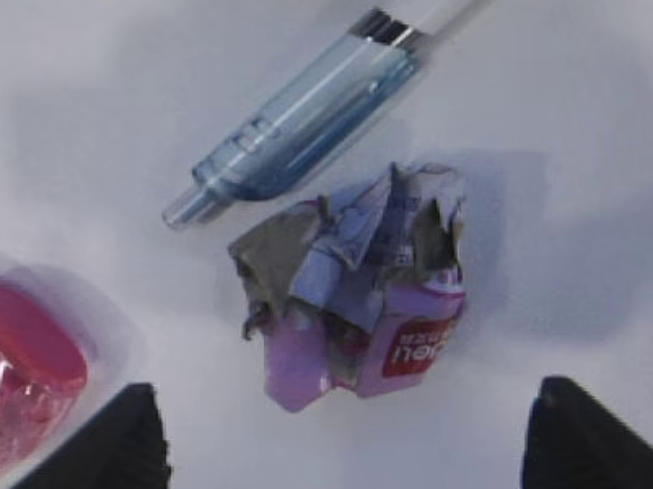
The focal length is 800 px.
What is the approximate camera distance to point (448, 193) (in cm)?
14.3

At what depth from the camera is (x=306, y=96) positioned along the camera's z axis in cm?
15.5

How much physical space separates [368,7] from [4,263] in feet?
0.321

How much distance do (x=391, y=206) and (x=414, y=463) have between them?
6.0 centimetres

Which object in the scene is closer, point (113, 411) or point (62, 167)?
point (113, 411)

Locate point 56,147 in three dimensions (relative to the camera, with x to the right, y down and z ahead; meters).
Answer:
(-0.058, -0.021, 0.175)

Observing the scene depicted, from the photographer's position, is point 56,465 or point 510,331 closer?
point 56,465

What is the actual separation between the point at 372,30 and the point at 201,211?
5.0 cm

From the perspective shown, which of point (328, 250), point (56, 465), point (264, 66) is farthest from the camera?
point (264, 66)

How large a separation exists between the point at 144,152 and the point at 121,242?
2.0 cm

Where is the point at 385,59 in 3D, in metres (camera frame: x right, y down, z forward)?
(0.011, -0.035, 0.151)

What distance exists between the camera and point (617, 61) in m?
0.153

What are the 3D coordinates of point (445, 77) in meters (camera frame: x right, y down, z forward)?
(0.024, -0.033, 0.159)

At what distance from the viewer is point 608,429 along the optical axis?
0.325ft

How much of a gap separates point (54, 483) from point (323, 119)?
0.088m

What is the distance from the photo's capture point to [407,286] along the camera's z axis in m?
0.139

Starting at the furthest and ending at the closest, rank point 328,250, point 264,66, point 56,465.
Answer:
point 264,66
point 328,250
point 56,465

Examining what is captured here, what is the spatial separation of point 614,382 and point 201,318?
0.088 metres

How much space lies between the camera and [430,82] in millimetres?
160

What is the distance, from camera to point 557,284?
162mm

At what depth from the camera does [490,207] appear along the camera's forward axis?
0.162 meters

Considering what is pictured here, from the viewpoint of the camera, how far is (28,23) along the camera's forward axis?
171 millimetres

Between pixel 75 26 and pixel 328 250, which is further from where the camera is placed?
pixel 75 26
